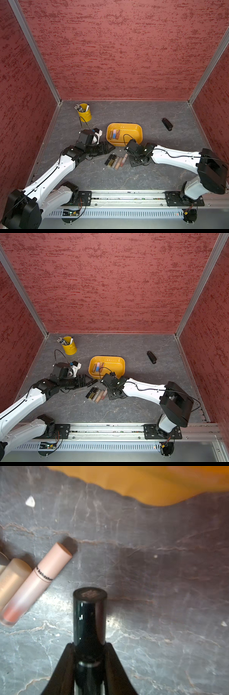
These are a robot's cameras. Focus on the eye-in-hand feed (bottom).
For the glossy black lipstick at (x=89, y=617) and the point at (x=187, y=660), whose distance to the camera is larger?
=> Farther: the point at (x=187, y=660)
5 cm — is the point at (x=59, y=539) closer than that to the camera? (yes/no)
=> No
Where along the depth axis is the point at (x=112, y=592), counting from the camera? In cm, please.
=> 13.3 cm from the camera.
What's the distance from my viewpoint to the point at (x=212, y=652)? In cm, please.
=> I'd say 16.1 cm.
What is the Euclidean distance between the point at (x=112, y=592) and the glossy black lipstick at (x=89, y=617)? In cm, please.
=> ~6.6 cm
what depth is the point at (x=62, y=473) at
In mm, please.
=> 105 mm or so.
